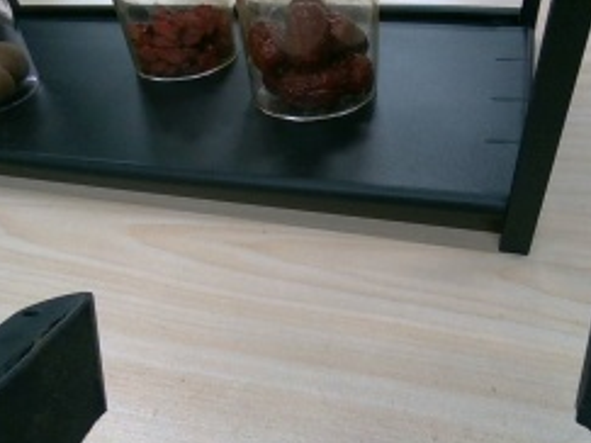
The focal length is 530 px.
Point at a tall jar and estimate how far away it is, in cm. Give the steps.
Location: (307, 23)
Edge pixels: (246, 53), (375, 53)
Size in pixels = 375 − 246 = 129 px
Real size ≈ 6.0 cm
Distance from the camera = focal length × real size ÷ size in pixels = 530 × 6.0 ÷ 129 = 24.7 cm
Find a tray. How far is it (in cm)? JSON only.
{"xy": [414, 161], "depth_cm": 22.3}
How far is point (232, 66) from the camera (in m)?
0.310
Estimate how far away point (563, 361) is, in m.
0.156
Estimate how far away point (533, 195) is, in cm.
17.3
